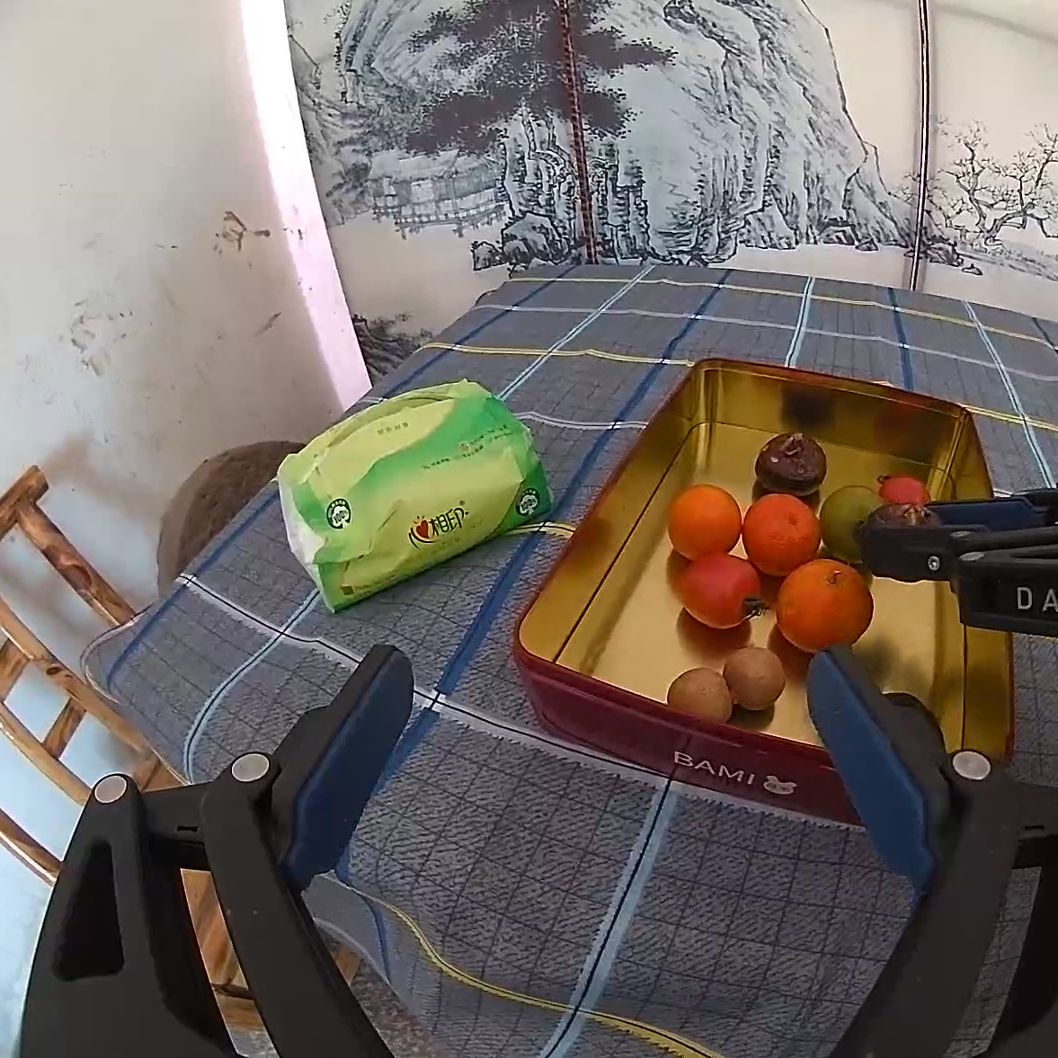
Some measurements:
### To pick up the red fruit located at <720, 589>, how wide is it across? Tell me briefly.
To grasp the red fruit located at <720, 589>, the gripper must open about 1.3 in.

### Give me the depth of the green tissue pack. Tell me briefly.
The camera sees the green tissue pack at a depth of 10.4 in.

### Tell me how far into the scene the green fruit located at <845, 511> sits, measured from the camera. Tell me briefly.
The range from the camera to the green fruit located at <845, 511> is 9.6 in.

